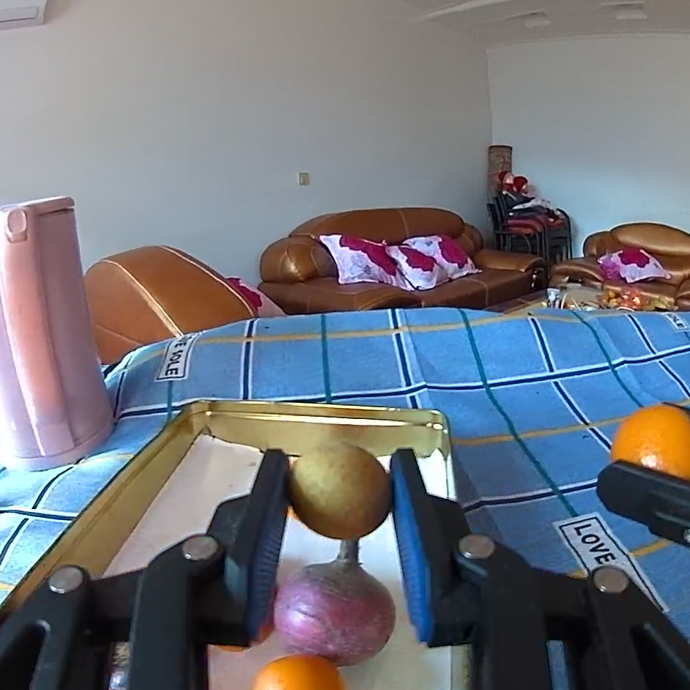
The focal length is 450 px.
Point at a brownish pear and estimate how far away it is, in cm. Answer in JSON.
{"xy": [339, 488], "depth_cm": 10.3}
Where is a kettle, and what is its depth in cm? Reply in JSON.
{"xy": [26, 329], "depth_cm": 25.4}
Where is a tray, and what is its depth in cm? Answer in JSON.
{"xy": [323, 417], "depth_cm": 32.8}
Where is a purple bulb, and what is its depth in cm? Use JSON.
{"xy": [335, 611], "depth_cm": 15.5}
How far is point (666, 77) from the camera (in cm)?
270.4
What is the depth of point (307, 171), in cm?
289.2
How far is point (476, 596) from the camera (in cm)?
6.9
